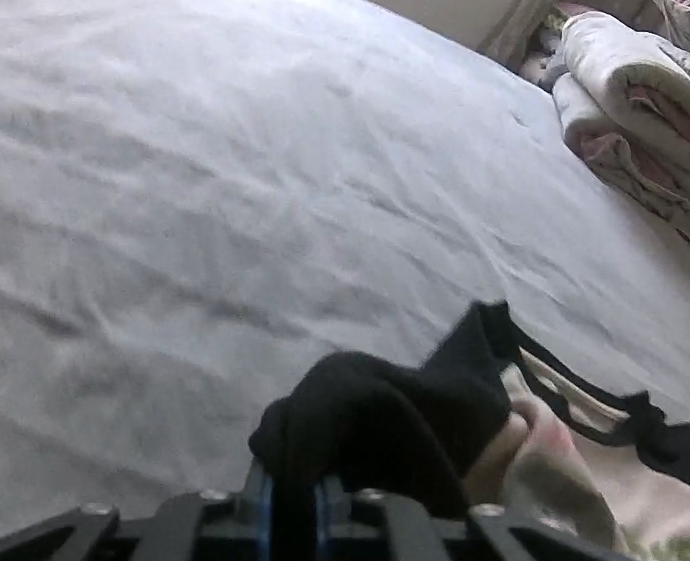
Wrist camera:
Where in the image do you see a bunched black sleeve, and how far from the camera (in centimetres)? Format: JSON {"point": [368, 412], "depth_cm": 15.6}
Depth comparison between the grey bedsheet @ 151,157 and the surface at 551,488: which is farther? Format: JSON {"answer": "grey bedsheet @ 151,157"}
